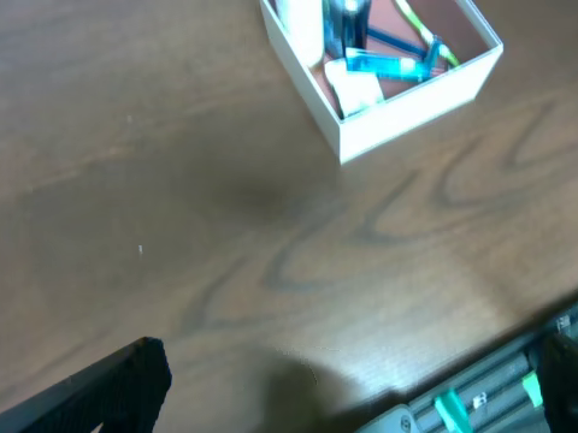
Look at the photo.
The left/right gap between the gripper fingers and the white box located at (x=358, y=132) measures 1.4 cm right.
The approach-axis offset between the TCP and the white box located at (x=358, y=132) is 32.3 cm.
